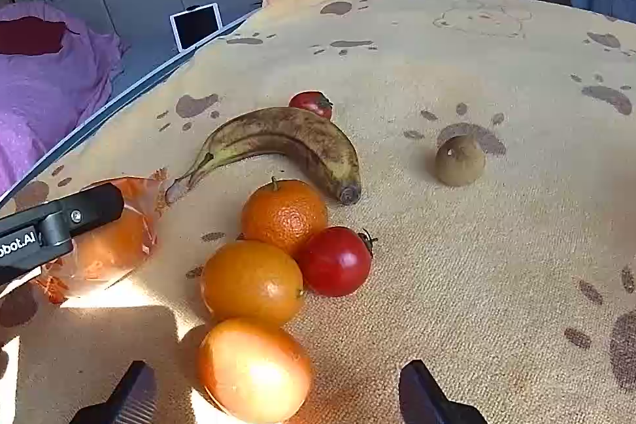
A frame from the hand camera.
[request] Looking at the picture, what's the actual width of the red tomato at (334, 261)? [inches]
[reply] About 1.2 in, judging by the image.
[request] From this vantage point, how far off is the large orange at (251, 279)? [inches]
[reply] 6.1 in, roughly.
